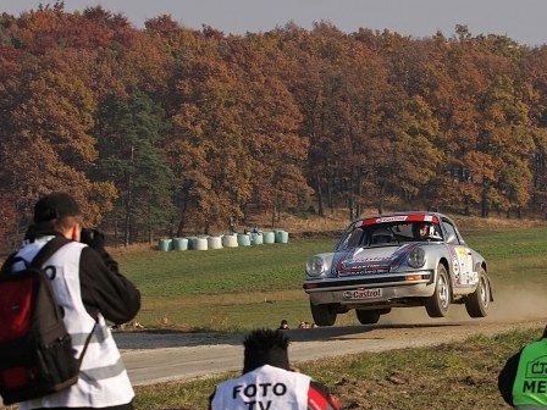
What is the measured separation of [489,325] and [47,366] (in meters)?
35.9

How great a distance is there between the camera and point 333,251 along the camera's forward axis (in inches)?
1892

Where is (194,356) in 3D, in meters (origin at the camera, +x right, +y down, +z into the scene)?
(-1.12, 2.17, 43.03)

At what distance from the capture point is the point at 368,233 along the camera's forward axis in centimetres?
4864

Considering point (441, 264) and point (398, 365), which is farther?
point (441, 264)

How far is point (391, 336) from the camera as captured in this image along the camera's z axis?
152 ft

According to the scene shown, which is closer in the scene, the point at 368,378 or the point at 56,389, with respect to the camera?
the point at 56,389

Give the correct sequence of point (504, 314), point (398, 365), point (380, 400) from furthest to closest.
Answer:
point (504, 314) > point (398, 365) > point (380, 400)

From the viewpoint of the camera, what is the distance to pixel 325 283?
152 feet

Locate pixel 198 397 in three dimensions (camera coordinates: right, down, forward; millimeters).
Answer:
(-797, 2040, 32018)

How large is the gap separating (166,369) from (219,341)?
9538 mm

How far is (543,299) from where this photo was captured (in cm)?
6146

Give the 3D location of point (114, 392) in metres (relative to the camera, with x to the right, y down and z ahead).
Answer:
(-0.70, 0.83, 13.31)

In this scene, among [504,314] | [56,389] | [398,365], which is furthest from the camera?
[504,314]

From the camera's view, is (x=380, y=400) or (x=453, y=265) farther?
(x=453, y=265)

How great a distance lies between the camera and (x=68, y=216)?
13.5 m

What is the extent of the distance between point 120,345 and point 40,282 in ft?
118

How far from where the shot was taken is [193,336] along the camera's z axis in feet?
172

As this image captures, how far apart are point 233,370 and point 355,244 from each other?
34.5 feet

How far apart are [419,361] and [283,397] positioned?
72.5 ft

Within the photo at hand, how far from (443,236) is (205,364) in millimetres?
9392

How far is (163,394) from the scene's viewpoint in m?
32.8

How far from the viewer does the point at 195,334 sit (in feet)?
174
